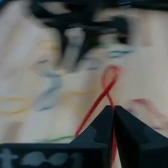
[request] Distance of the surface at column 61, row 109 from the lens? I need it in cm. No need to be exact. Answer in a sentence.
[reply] The estimated depth of the surface at column 61, row 109 from the camera is 32 centimeters.
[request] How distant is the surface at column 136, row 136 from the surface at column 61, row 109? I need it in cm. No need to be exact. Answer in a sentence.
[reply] The distance from the surface at column 61, row 109 to the surface at column 136, row 136 is 27 centimeters.
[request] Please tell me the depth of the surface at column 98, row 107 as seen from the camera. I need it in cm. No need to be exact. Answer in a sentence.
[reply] Along the camera's viewing axis, the surface at column 98, row 107 is 32 centimeters out.
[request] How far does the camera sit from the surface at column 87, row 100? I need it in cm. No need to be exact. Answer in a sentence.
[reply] The distance from the camera to the surface at column 87, row 100 is 33 centimeters.
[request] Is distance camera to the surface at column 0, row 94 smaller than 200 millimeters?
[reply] no
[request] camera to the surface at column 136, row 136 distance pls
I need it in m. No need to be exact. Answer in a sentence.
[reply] The surface at column 136, row 136 has a depth from the camera of 0.06 meters.
